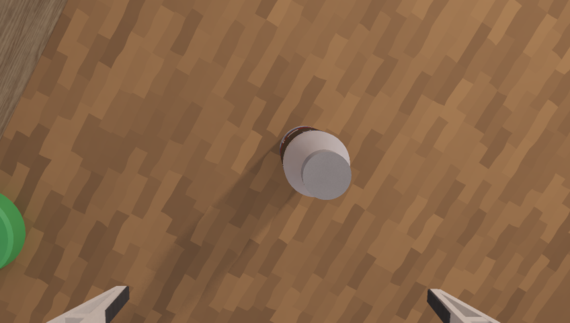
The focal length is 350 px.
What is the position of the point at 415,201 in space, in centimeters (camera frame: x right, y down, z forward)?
(14.1, 4.3, 37.2)

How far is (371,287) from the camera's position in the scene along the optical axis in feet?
1.260

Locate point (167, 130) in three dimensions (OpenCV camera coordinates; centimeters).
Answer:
(-11.9, -3.2, 35.0)

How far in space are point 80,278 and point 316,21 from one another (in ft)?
1.189

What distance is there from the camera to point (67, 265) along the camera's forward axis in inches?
14.36

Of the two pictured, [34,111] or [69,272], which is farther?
[69,272]

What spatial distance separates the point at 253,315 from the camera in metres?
0.382

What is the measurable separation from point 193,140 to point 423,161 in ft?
0.790

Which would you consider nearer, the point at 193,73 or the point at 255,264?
the point at 193,73

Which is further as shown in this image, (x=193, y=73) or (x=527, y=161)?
(x=527, y=161)

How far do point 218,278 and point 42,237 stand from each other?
0.612 feet

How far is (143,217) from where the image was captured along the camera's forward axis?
1.185ft

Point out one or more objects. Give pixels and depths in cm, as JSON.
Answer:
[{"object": "bottle", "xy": [319, 166], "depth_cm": 21.1}]

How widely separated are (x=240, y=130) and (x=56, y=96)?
0.183 m

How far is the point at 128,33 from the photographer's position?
33.5 cm

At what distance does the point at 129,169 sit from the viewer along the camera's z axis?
0.354 m

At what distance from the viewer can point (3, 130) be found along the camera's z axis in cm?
122.8

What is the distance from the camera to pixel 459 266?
385mm
